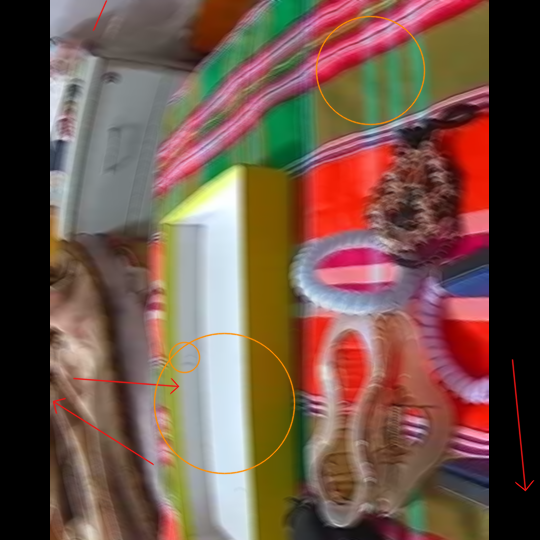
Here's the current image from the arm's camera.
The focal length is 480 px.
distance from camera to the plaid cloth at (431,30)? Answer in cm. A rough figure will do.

19 cm

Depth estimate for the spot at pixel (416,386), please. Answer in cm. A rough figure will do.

17 cm

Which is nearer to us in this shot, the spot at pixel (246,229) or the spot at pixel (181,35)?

the spot at pixel (246,229)

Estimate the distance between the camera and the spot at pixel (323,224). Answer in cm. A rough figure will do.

25 cm

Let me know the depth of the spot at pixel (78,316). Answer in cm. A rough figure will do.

96 cm

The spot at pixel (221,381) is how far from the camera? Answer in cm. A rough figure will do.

36 cm

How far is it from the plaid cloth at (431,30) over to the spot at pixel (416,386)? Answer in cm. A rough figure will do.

16 cm

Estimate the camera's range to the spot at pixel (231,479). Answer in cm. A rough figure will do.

34 cm

